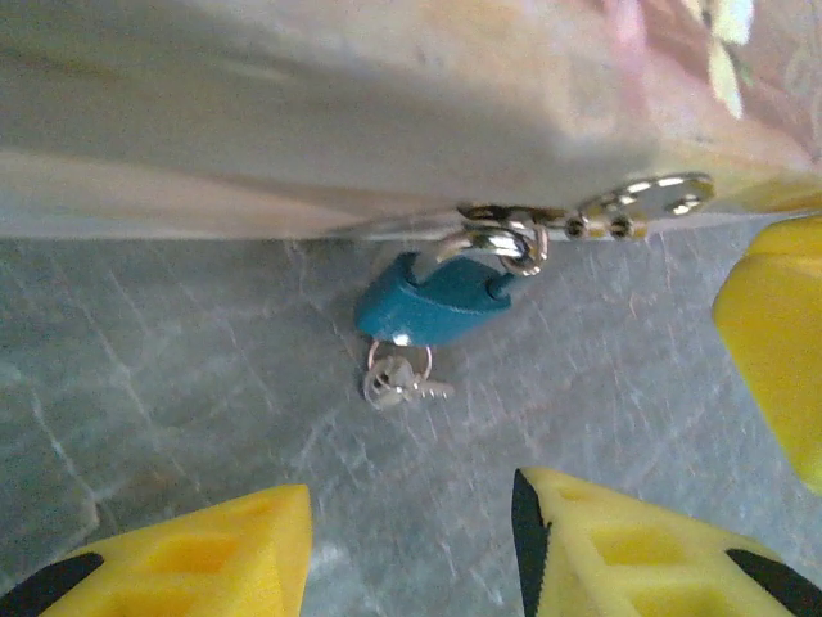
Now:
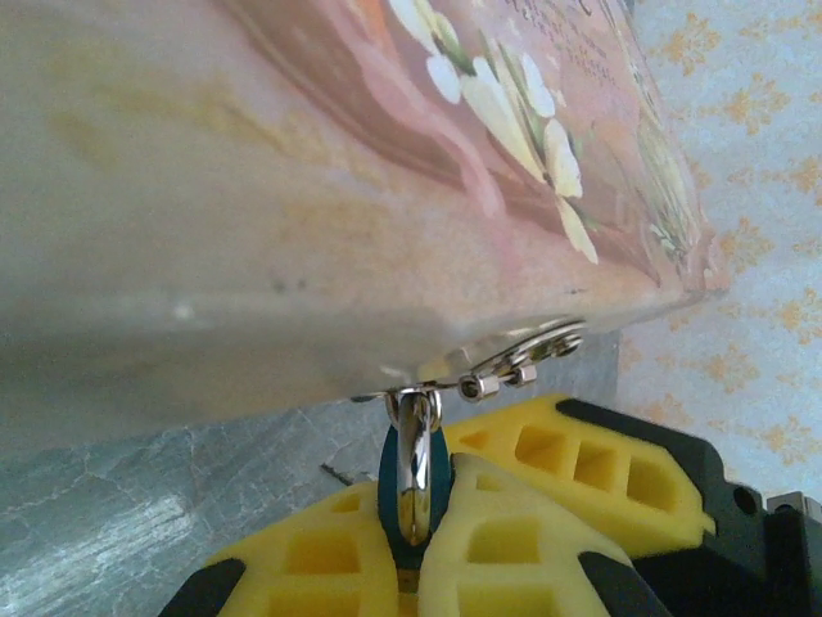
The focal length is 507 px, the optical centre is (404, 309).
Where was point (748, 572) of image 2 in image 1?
out of view
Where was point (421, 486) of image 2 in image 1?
moved
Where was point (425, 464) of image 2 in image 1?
moved
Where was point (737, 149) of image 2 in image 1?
out of view
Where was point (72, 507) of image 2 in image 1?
[283, 335]
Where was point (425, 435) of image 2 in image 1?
moved
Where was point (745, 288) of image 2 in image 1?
out of view
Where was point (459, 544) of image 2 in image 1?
moved
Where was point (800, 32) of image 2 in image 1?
out of view
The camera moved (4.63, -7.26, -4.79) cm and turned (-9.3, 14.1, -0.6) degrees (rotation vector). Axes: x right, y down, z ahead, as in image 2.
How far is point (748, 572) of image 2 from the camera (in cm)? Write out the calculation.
Same point in image 1: out of view, so can't triangulate
Depth by eye ~ 10.1 cm
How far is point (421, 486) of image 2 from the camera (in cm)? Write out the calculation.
Same point in image 1: it moved, so can't triangulate
Depth by eye ~ 7.6 cm
